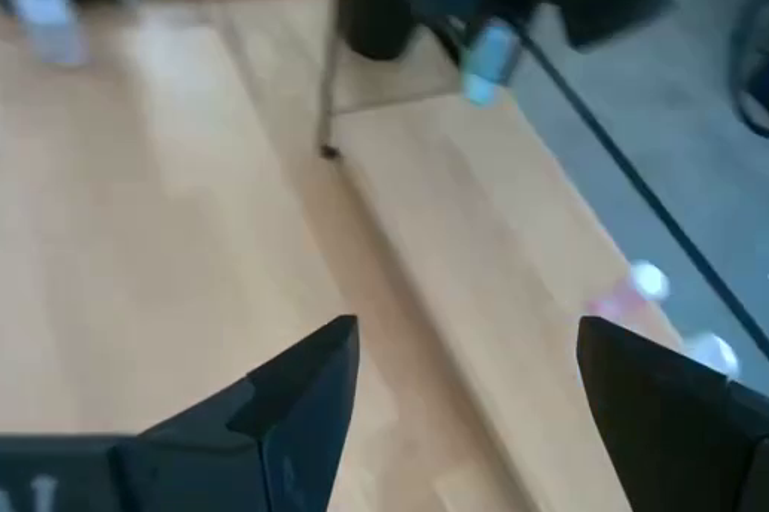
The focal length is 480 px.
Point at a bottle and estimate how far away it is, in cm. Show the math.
Location: (60, 23)
Edge pixels: (28, 35), (76, 17)
Apparent size = √((76 - 28)² + (35 - 17)²) = 51 px
Actual size ≈ 4.0 cm
Depth = focal length × actual size / apparent size = 480 × 4.0 / 51 = 37.6 cm
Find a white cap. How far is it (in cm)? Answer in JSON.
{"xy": [649, 280], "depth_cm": 34.6}
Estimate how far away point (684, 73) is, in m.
2.326
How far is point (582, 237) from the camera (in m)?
0.428
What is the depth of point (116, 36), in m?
0.448
